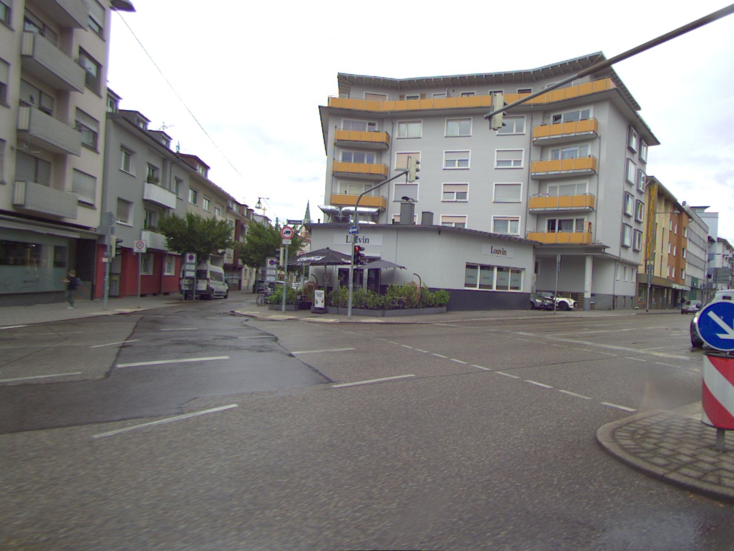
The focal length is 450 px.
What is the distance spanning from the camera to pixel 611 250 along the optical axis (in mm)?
36600

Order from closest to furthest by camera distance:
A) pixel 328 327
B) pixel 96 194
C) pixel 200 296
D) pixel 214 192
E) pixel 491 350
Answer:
pixel 491 350, pixel 328 327, pixel 96 194, pixel 200 296, pixel 214 192

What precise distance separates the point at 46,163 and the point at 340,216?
14674 millimetres

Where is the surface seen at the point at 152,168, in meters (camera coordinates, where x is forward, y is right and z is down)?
(33.39, -15.31, -7.34)

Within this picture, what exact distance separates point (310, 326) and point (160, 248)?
2261cm

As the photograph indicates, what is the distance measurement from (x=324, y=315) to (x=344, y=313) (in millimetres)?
1246

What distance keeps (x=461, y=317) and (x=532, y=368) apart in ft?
42.4

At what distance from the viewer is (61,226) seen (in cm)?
2252

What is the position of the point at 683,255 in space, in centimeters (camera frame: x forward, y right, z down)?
(6452, 4712, -281)

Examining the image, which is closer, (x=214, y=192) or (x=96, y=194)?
(x=96, y=194)

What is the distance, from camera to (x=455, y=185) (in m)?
39.7

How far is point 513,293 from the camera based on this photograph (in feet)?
89.2

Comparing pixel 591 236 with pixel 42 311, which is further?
pixel 591 236

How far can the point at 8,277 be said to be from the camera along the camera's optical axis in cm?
1966

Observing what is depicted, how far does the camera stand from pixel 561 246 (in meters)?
35.9

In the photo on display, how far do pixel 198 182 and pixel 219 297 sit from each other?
1425 cm

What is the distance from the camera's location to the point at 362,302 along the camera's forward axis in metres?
21.7

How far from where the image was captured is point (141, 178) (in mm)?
30232

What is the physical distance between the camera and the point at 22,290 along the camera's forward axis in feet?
67.6

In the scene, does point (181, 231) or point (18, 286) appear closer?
point (18, 286)

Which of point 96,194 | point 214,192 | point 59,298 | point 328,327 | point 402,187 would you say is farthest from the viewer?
point 214,192

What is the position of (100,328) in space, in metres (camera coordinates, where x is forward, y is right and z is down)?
(13.42, -7.61, 1.46)

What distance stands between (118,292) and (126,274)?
3.94 feet
